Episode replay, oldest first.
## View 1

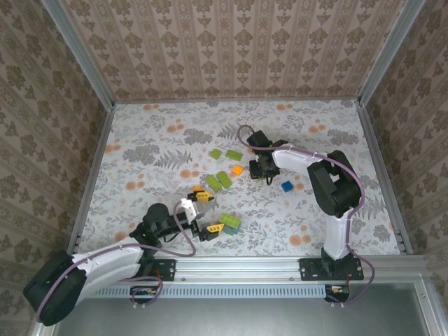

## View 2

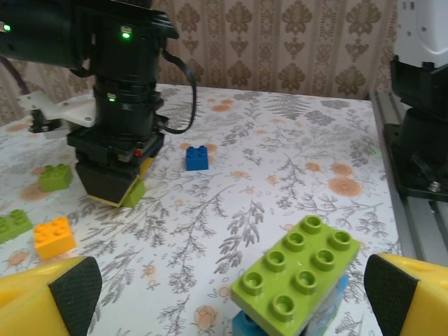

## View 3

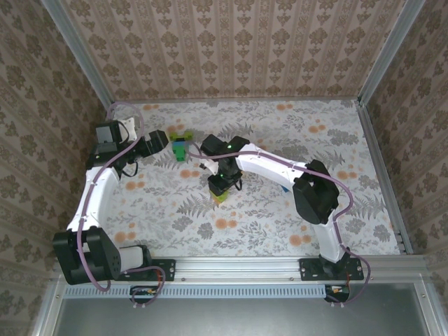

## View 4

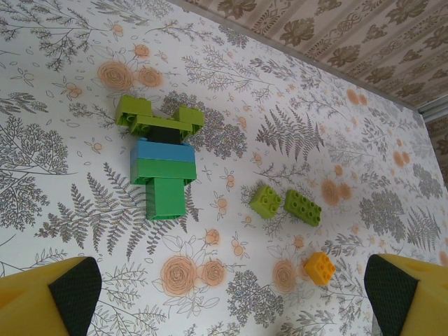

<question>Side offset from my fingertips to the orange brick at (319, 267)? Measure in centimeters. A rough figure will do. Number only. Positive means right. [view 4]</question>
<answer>+12</answer>
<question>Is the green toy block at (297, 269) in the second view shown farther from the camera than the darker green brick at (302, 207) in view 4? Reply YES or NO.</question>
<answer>NO</answer>
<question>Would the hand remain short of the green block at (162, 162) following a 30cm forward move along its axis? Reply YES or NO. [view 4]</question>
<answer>NO</answer>
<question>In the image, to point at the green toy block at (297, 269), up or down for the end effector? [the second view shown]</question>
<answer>down</answer>
